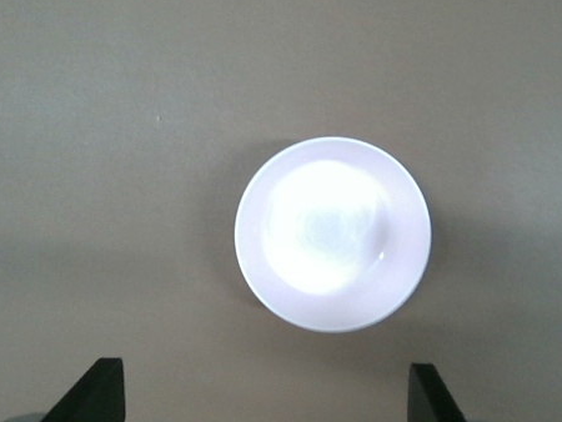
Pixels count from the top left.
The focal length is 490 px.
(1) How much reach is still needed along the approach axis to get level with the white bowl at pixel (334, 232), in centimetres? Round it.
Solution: 17 cm ahead.
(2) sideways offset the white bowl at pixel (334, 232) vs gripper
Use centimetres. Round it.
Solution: 4 cm right to line up with the white bowl at pixel (334, 232).
